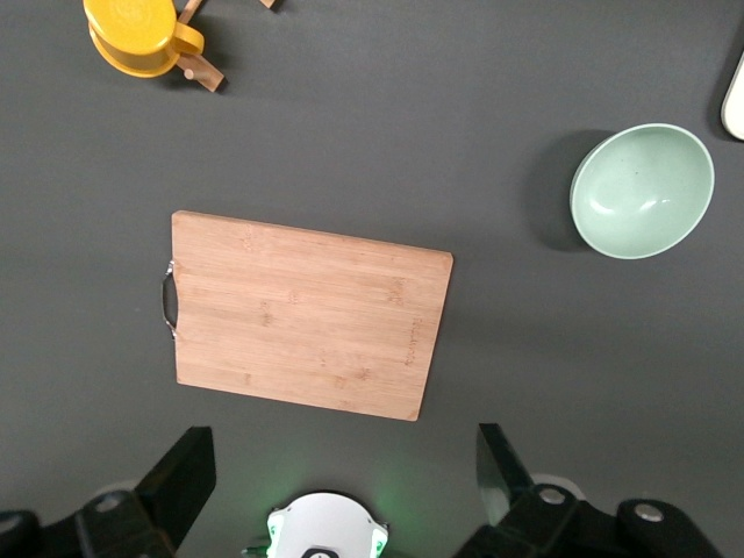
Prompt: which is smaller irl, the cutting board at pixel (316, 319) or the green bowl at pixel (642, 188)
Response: green bowl

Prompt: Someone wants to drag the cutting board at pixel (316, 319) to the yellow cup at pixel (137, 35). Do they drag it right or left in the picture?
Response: left

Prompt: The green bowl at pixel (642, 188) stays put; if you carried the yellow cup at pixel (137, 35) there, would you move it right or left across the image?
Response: right

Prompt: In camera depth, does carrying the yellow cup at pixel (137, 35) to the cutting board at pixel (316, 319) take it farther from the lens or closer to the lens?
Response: farther

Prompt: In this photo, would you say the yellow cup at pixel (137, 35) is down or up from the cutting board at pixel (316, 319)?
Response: up

